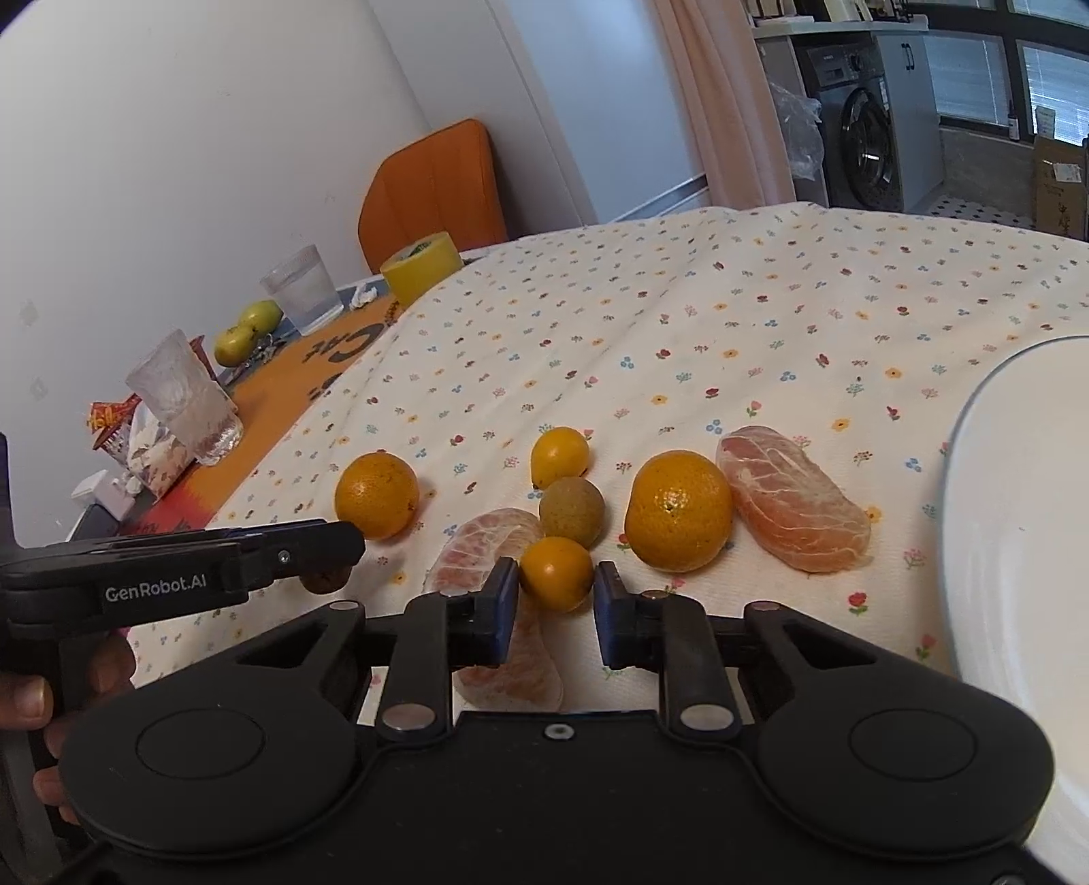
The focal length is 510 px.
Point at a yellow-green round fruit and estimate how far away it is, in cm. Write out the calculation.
Pixel: (572, 505)
Edge pixels: (541, 499), (603, 519)
Size in the image = √((603 - 541)² + (519 - 499)²) = 65 px
Actual size ≈ 2.5 cm
Distance = focal length × actual size / size in the image = 510 × 2.5 / 65 = 19.6 cm
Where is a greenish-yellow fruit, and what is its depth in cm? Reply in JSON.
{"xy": [263, 314], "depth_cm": 68.7}
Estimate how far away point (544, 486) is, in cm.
21.3
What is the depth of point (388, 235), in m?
1.12
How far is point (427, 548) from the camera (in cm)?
22.0
